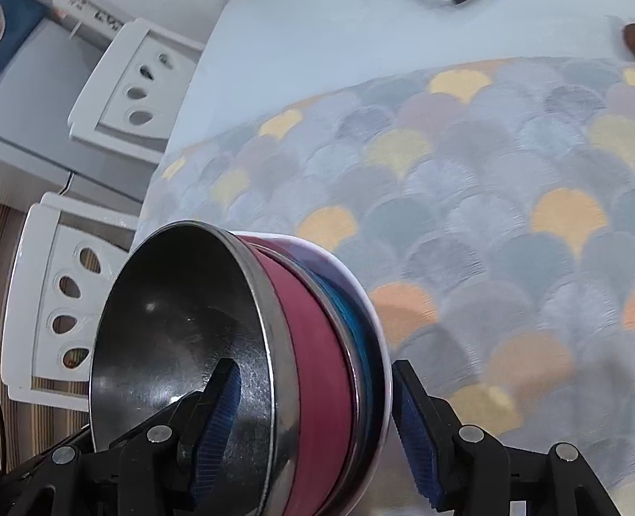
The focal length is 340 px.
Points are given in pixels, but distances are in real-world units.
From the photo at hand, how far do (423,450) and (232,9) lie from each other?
2.679 ft

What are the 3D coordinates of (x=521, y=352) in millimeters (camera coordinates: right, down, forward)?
(129, 58, 179)

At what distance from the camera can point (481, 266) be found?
0.210m

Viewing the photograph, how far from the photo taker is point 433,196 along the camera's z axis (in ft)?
0.794

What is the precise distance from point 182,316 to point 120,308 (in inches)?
1.37

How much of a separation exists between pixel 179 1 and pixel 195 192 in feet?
1.959

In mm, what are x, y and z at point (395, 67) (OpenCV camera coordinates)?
(82, -199, 306)

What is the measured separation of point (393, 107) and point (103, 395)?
0.312m

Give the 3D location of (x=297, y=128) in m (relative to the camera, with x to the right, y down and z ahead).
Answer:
(-0.021, -0.137, 0.339)

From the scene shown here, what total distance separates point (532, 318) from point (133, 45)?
81.0cm

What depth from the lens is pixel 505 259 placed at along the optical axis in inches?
8.04

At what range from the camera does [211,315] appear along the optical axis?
149 mm

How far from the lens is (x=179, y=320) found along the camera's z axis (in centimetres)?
15.0

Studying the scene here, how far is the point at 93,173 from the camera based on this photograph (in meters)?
0.859

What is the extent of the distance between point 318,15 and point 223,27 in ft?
0.902

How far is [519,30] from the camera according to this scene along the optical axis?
0.247m

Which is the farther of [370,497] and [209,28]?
[209,28]

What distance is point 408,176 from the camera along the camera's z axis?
25.7 centimetres

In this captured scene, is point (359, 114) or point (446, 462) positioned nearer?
point (446, 462)

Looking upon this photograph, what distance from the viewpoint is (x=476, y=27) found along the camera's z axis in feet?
0.900

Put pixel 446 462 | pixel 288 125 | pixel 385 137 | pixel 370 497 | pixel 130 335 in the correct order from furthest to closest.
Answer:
pixel 288 125, pixel 385 137, pixel 370 497, pixel 130 335, pixel 446 462

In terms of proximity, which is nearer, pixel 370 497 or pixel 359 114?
pixel 370 497

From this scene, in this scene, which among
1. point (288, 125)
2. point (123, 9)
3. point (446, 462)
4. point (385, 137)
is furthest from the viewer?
point (123, 9)
